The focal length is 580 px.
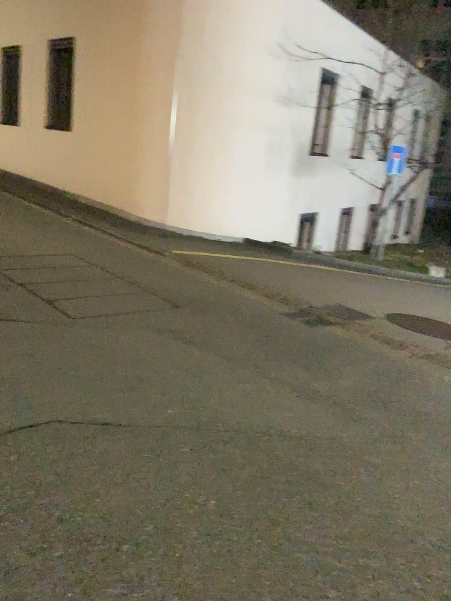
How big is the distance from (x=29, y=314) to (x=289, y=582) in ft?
10.6

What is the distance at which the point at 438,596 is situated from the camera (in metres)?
2.34

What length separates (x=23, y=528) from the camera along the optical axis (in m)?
2.33

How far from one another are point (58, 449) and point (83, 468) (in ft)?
0.67

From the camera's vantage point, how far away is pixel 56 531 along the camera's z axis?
7.68 feet

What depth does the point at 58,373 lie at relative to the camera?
12.3ft

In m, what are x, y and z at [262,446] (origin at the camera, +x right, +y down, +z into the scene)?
(0.21, 0.82, 3.26)

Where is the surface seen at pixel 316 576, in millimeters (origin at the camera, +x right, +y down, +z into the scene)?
(360, 1096, 2329)

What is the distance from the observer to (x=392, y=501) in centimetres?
293

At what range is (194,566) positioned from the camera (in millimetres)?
2279

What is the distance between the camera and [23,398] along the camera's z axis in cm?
336

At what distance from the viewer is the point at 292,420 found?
3651 mm

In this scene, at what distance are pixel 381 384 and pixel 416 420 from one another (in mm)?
549

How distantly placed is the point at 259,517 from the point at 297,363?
2.09 m

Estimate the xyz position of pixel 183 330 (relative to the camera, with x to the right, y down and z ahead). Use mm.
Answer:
(-359, 259, 4947)

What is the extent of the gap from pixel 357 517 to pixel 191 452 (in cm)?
89

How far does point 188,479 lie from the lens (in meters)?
2.84
